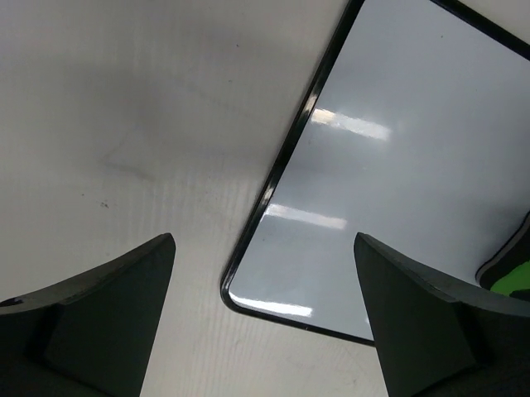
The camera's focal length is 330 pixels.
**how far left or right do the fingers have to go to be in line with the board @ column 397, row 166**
7.8cm to the right

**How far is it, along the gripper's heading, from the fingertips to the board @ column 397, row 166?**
5.4cm

